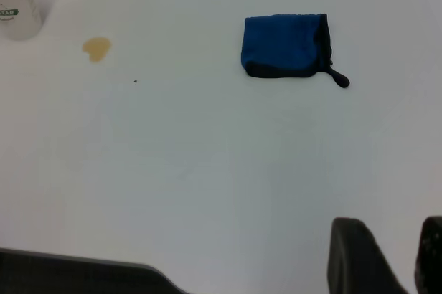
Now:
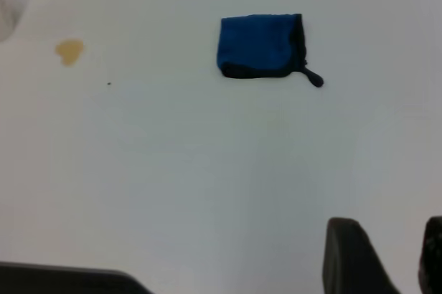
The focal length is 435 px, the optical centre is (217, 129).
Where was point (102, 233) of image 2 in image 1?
[127, 227]
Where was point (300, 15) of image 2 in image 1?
[325, 15]
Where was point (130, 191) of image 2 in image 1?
[154, 187]
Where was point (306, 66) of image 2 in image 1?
[332, 66]
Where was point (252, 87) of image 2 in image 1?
[275, 86]
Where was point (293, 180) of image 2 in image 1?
[316, 180]
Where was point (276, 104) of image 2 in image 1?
[300, 104]
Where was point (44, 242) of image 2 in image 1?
[69, 234]
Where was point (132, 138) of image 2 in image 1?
[156, 134]
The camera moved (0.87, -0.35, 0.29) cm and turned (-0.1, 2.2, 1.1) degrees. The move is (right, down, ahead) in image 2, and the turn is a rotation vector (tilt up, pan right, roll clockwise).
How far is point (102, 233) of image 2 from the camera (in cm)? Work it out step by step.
Match in image 1: (127, 227)
Lens distortion: small
Corrected for the turn = (127, 227) rotated by (0.1, -2.2, -1.1) degrees = (111, 229)
Shift in x = 111 - 102 = 9 px, too small to triangulate
Estimated depth ≈ 48.1 cm
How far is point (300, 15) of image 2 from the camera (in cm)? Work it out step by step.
Match in image 1: (325, 15)
Lens distortion: small
Corrected for the turn = (325, 15) rotated by (0.1, -2.2, -1.1) degrees = (305, 13)
Shift in x = 305 - 300 = 5 px, too small to triangulate
Estimated depth ≈ 65.2 cm
